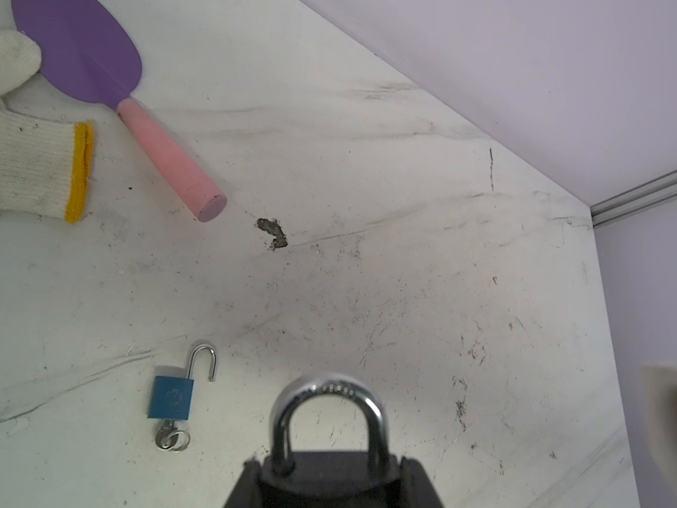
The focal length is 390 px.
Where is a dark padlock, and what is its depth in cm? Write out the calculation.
Pixel: (330, 492)
Edges: (260, 481), (398, 483)
Size in the image = √((398 - 260)² + (483 - 481)²) = 138 px
True size ≈ 3.0 cm
Depth = focal length × true size / size in the image = 390 × 3.0 / 138 = 8.5 cm
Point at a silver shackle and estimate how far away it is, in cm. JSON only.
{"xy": [323, 384], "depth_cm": 8.8}
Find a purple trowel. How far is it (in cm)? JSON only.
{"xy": [92, 56], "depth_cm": 28.9}
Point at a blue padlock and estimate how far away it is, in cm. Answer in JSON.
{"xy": [173, 389], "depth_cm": 25.3}
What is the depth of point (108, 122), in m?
0.290
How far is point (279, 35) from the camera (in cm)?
40.8
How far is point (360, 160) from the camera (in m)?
0.422
